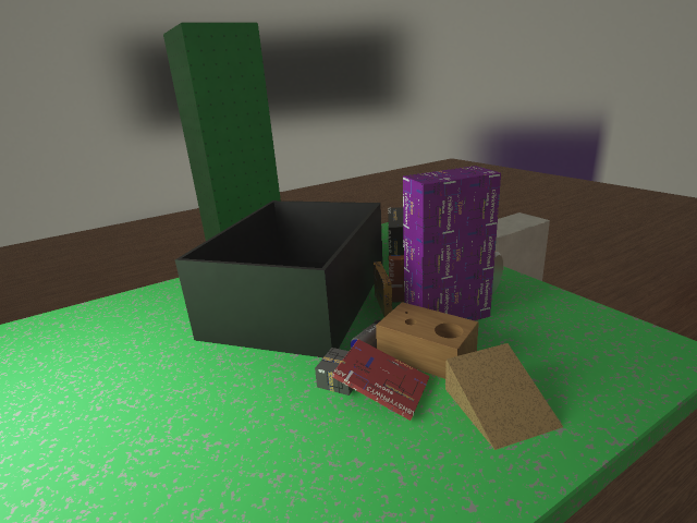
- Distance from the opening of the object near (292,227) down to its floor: 11.1 centimetres
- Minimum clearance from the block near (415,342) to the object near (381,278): 3.5 centimetres
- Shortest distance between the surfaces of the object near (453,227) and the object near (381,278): 1.7 centimetres
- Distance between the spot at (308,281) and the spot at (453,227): 18.1 centimetres
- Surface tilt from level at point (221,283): 90 degrees
